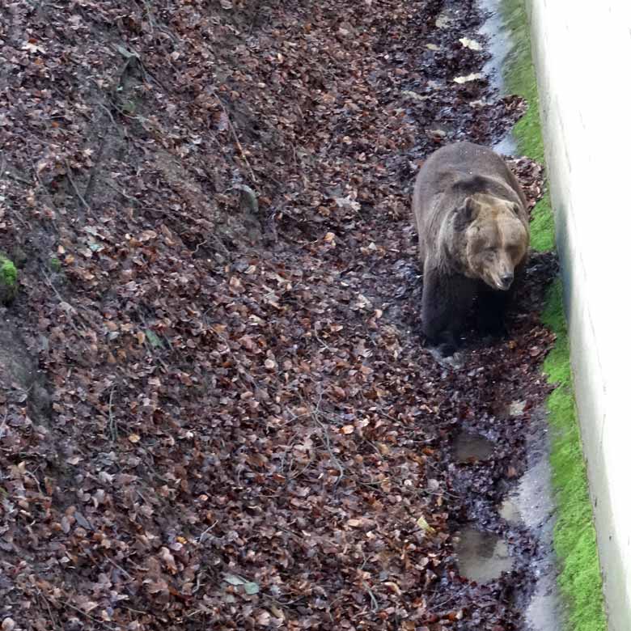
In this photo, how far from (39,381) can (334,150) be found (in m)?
6.88

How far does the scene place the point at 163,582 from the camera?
6.84 m

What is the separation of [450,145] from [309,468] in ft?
15.6

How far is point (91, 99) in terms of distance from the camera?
10914 mm

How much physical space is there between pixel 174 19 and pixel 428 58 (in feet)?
16.0

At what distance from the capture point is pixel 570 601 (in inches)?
291

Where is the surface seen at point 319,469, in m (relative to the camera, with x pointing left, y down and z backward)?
(-0.03, 1.28, -8.52)

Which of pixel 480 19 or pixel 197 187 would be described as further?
pixel 480 19

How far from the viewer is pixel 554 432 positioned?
8930 millimetres

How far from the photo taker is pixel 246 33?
47.6 feet

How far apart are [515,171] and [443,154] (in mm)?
1881

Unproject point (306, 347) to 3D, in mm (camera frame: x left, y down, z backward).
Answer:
(90, 309, -9945)

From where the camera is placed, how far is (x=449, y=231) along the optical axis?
10055mm

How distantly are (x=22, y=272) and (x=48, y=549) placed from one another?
2.71 metres

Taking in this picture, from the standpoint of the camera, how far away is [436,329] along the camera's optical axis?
34.5 ft

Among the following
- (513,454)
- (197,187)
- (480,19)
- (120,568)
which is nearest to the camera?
(120,568)

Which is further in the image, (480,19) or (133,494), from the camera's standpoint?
(480,19)

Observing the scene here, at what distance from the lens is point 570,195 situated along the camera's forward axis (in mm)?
9844

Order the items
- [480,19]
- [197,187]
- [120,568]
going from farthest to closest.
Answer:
[480,19] > [197,187] > [120,568]

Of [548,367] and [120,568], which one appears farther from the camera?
[548,367]

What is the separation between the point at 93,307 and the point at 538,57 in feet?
27.6

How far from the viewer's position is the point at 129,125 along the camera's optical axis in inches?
438

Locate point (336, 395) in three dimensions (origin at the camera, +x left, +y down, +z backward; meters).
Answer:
(-0.20, 0.74, -9.48)
